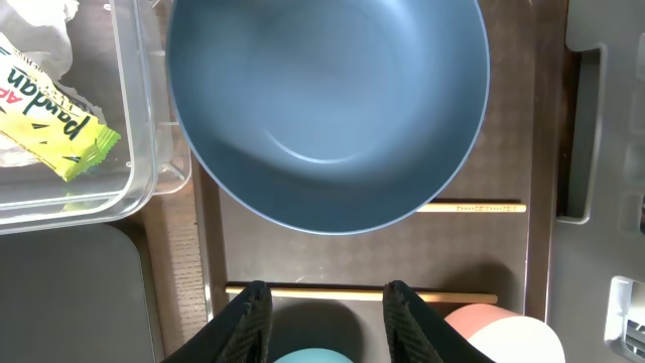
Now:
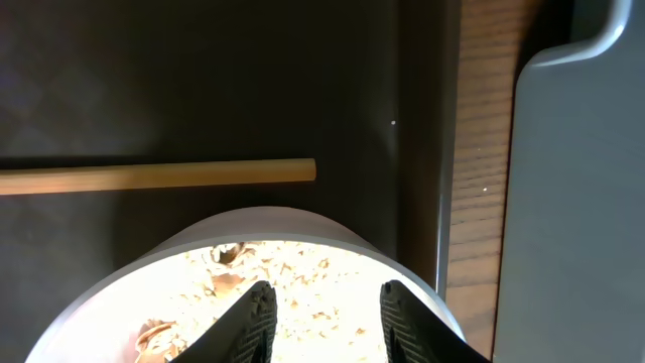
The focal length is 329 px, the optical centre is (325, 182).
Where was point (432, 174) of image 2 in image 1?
[538, 281]
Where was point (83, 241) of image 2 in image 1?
hidden
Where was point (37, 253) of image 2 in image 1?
hidden
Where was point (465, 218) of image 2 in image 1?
[548, 298]
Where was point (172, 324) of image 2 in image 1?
hidden
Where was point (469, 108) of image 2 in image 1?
[549, 255]
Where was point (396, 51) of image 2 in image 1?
[527, 238]
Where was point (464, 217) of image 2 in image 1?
[548, 297]
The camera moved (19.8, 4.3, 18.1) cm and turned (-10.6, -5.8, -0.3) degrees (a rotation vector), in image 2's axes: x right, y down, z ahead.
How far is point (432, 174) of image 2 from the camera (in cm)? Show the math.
Same point in image 1: (538, 281)
Lens distortion: small
Corrected for the turn = (538, 281) rotated by (10.6, 5.8, 0.3) degrees = (579, 223)
Parallax in x = 579 - 432 = 147 px
Pixels from centre = 579 - 325 = 254 px
Depth = (focal length * move right - pixels from centre * move ahead) / parallax = (329 * 19.8 - 254 * 18.1) / 147 = (6514.2 - 4597.4) / 147 = 1916.8 / 147 = 13.0 cm
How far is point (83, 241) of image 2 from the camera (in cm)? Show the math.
Same point in image 1: hidden, so can't triangulate
Estimated depth ≈ 11.4 cm
